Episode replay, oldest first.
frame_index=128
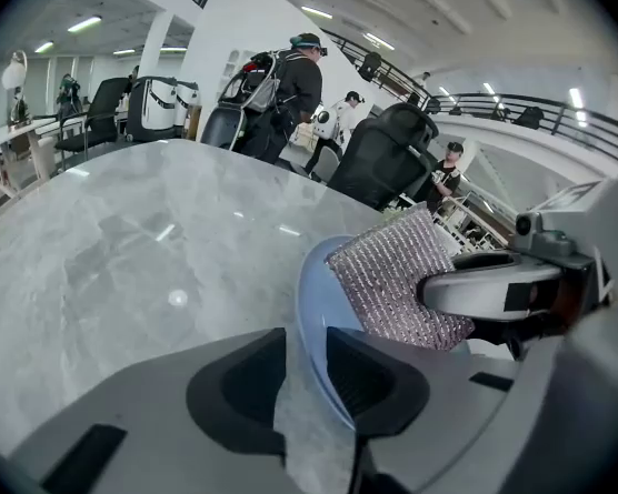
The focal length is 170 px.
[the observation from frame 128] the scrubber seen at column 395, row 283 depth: 4.7 inches.
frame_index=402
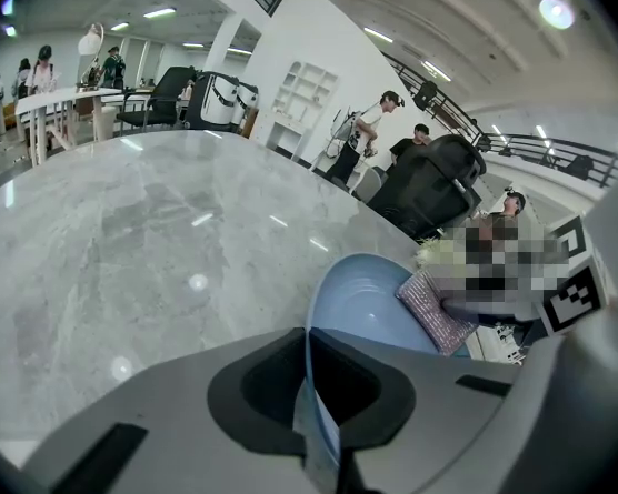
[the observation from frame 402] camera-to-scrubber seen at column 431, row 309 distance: 7.7 inches.
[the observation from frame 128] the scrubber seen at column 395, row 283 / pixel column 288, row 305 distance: 3.8 inches.
